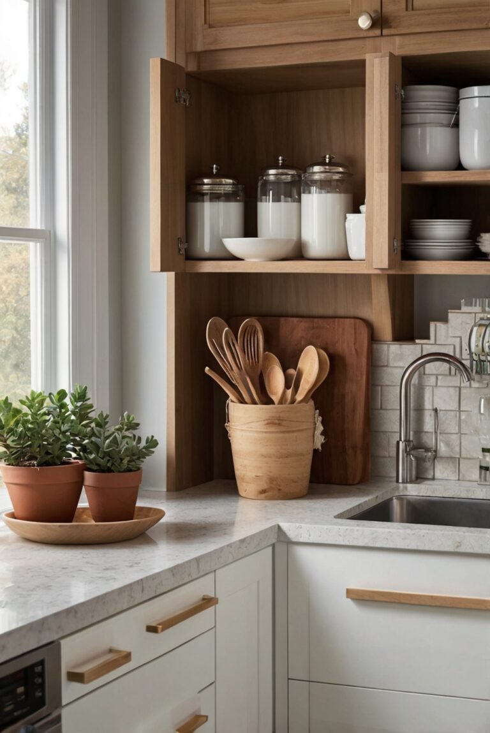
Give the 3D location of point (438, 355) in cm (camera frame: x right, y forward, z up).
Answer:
(49, 255, 3)

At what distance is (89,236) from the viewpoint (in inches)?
100.0

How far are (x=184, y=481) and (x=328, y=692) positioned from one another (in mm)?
732

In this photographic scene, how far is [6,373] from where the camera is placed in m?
2.33

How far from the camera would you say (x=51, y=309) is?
8.16 feet

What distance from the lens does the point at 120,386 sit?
8.88 feet

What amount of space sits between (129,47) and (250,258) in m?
0.70

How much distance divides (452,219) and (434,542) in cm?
87

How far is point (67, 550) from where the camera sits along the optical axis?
75.8 inches

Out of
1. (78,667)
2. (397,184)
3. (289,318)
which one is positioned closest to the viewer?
(78,667)

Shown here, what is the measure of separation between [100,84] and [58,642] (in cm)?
156

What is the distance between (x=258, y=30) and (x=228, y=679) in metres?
1.51

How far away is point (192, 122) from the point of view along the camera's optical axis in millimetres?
2600

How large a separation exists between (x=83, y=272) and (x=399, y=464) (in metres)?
0.96

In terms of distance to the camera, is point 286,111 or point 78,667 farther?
point 286,111

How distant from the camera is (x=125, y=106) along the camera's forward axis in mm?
2670

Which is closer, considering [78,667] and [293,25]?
[78,667]

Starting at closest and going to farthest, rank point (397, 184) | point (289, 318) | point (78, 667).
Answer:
point (78, 667) < point (397, 184) < point (289, 318)

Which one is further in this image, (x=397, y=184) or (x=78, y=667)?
(x=397, y=184)

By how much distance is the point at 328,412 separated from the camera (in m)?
2.70

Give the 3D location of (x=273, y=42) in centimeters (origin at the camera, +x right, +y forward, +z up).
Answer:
(7, 241, 79)

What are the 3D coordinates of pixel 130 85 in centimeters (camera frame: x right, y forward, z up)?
(-31, 266, 75)

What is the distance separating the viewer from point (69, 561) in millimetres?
1836
